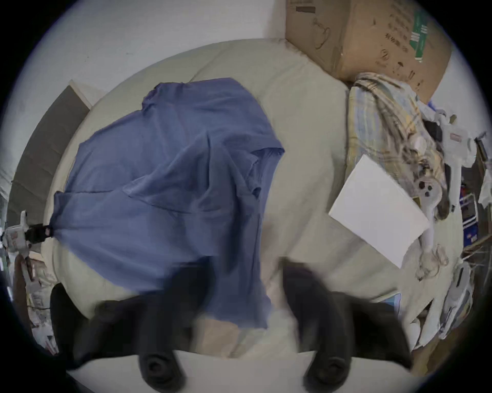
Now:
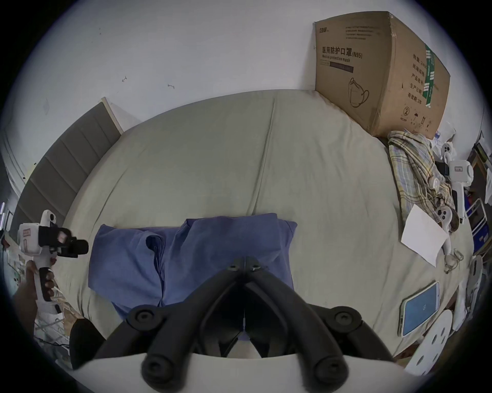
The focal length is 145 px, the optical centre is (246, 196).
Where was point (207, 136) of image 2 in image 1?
[142, 96]
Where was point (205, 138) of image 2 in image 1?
[139, 97]
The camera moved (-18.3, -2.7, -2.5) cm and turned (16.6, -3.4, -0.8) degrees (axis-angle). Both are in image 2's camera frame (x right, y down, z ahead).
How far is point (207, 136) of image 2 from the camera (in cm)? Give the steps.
Same point in image 1: (142, 96)
Lens distortion: too large to triangulate
Depth ≈ 43.0 cm
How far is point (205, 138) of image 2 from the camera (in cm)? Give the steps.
Same point in image 1: (139, 97)
Lens distortion: too large to triangulate
Depth ≈ 42.6 cm
